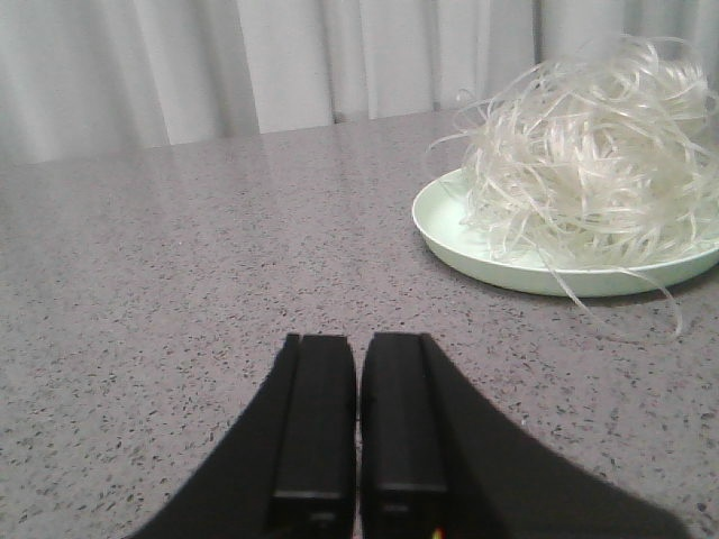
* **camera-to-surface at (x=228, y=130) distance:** 730 mm
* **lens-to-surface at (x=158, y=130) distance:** 735 mm
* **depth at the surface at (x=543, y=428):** 202 mm
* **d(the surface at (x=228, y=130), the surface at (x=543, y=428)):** 619 mm
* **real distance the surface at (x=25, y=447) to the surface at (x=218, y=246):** 188 mm
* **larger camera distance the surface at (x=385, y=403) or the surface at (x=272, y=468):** The surface at (x=385, y=403)
